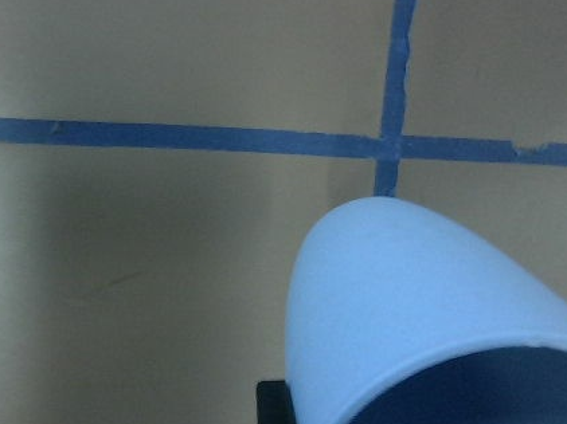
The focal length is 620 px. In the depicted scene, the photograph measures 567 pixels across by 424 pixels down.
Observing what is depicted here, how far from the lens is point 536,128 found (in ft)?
0.91

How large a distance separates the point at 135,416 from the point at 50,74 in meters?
0.15

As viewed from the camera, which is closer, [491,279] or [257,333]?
[491,279]

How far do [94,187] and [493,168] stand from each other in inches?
6.74

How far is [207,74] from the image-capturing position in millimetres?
252

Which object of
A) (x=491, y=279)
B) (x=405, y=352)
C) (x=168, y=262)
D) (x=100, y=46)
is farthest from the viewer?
(x=168, y=262)

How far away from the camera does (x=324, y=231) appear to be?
0.21 meters

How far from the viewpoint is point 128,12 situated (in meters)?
0.24

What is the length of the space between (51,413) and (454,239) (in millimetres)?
193

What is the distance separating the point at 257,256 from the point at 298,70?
8.1 centimetres

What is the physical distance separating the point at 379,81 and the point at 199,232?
0.10 meters

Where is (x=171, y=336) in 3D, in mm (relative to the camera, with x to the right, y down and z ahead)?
(-49, 55, 272)

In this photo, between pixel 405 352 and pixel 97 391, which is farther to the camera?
pixel 97 391

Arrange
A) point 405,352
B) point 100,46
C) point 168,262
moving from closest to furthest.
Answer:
point 405,352
point 100,46
point 168,262

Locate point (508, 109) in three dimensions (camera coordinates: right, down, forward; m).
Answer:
(0.096, -0.044, 0.273)

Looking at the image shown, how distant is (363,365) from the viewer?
0.13 m

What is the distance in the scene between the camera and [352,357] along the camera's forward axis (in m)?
0.13

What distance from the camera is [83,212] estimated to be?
0.26 meters

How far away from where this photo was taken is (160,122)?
0.832 feet

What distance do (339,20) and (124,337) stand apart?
0.16 metres

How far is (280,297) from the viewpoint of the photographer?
275mm

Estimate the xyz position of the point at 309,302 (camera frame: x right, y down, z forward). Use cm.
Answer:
(0.7, 2.4, 16.8)
